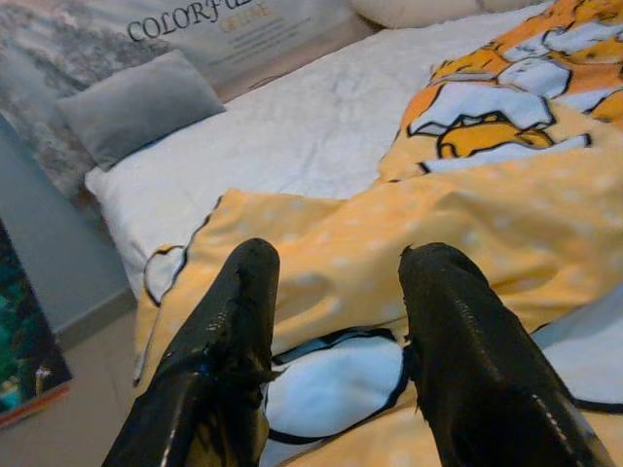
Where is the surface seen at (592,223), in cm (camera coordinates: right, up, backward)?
(17.5, 0.3, -24.5)

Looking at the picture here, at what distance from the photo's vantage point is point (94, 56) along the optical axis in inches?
46.32

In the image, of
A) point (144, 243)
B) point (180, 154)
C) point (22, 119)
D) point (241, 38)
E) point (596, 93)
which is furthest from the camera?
point (241, 38)

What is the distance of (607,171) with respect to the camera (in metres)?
0.264

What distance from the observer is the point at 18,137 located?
1130 millimetres

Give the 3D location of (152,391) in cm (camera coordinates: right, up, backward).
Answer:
(-2.5, -2.6, -6.2)

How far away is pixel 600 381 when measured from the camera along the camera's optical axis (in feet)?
0.706

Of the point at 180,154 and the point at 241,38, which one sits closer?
the point at 180,154

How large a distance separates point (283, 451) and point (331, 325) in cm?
7.5

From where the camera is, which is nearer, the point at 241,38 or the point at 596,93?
the point at 596,93

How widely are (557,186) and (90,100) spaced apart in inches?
46.57

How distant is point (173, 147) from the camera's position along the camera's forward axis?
103.9 cm

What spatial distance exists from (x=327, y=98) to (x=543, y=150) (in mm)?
649

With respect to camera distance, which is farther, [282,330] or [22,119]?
[22,119]

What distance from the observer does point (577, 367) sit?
224mm

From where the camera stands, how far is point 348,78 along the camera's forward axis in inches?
40.76

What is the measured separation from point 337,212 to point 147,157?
0.855 m

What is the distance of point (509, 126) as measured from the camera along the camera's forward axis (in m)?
0.410

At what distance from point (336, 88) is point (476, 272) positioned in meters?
0.977

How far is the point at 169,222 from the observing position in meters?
0.653

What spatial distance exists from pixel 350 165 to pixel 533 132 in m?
0.253

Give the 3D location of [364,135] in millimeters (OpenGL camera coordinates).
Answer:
(90, 155, -665)

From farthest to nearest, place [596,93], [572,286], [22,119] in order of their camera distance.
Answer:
[22,119] > [596,93] > [572,286]
